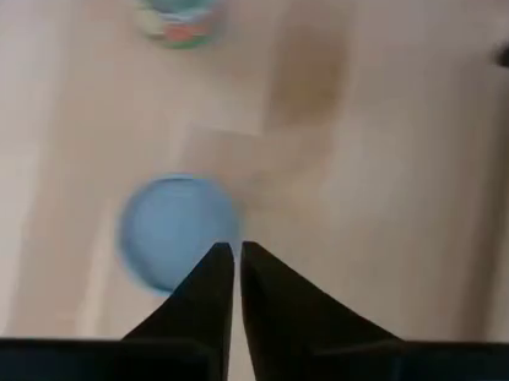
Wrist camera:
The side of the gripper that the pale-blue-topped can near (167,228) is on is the left.
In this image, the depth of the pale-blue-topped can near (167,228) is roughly 0.215m.
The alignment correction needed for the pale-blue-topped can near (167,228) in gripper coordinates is 0.026m left and 0.039m down.
